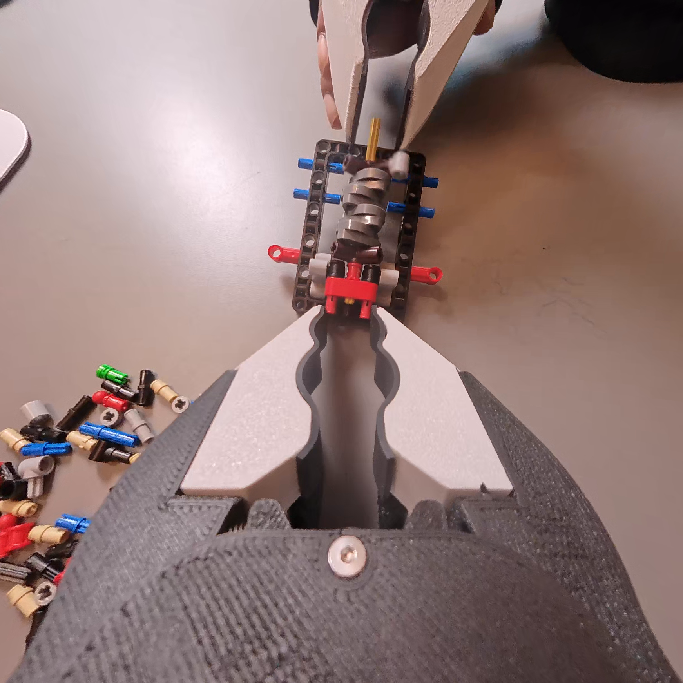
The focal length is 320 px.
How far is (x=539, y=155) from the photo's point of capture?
20.5 centimetres

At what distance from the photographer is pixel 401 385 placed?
0.09 m

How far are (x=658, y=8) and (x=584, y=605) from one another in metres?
0.37

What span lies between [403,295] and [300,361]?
0.08 meters

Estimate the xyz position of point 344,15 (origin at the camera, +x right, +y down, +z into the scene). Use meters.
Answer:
(0.001, -0.126, 0.121)

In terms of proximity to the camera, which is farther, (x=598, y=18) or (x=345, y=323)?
(x=598, y=18)

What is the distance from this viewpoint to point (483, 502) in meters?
0.06

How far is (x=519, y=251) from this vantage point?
0.18 meters

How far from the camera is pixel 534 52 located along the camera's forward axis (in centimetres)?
24.0

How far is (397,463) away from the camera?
6.9 centimetres

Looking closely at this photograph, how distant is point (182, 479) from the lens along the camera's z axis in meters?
0.07

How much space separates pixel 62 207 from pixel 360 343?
18.4 centimetres

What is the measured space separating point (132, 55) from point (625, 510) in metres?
0.40

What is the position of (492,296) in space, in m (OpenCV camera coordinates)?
(0.083, -0.024, 0.170)

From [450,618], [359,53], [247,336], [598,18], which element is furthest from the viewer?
[598,18]

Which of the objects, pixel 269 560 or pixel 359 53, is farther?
pixel 359 53

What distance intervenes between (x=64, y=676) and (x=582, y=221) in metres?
0.26

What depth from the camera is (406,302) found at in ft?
0.50

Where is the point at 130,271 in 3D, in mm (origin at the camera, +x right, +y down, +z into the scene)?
(-111, -37, 169)

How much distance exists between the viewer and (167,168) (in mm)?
192

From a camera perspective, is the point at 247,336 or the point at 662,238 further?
the point at 662,238

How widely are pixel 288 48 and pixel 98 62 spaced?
5.15 inches

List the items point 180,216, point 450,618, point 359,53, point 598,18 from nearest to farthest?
point 450,618 < point 359,53 < point 180,216 < point 598,18
